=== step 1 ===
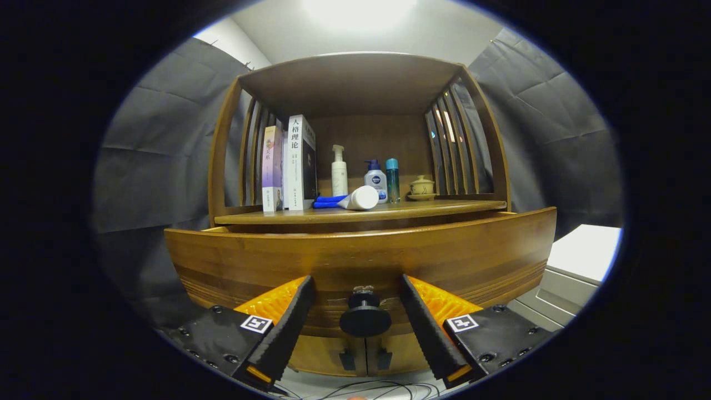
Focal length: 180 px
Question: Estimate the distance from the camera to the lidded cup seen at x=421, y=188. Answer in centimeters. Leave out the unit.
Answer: 49.1

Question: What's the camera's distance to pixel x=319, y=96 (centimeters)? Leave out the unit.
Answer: 43.2

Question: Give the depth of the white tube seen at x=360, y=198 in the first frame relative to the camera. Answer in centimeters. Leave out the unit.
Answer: 27.6

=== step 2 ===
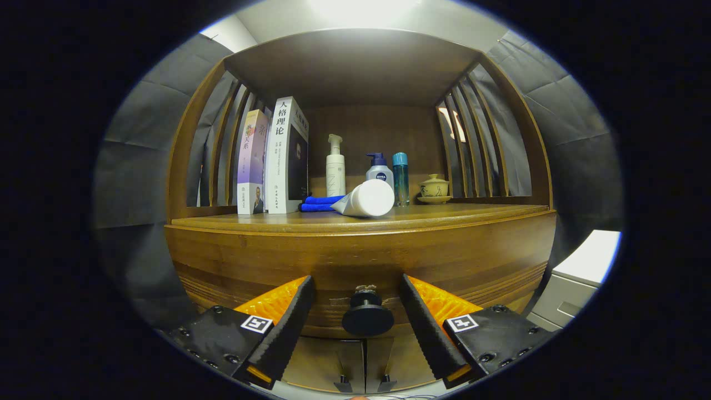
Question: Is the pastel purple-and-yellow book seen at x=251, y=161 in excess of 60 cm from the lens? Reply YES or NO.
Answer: NO.

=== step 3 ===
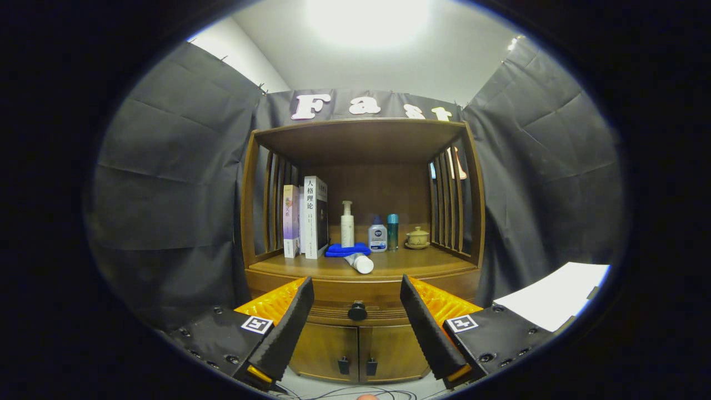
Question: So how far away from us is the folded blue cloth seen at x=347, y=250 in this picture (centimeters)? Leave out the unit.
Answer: 53.2

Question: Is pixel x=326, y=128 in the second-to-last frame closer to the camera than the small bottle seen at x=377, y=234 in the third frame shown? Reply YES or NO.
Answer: YES.

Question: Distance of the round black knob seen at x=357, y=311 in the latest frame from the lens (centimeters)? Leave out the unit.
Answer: 28.4

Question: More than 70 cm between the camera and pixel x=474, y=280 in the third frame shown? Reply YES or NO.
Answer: NO.

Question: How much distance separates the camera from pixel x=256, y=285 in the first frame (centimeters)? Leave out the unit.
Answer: 14.6

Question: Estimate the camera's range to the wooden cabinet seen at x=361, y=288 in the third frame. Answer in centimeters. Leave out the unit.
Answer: 32.6

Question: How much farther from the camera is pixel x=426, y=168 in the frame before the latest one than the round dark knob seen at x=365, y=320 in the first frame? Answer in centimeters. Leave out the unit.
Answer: 39.2

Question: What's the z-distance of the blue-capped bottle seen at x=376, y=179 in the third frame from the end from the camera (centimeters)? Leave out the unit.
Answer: 48.3

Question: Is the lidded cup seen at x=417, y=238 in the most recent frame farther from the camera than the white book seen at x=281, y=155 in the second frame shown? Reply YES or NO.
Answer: YES.

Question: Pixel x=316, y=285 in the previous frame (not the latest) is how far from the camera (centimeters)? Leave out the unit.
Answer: 14.1

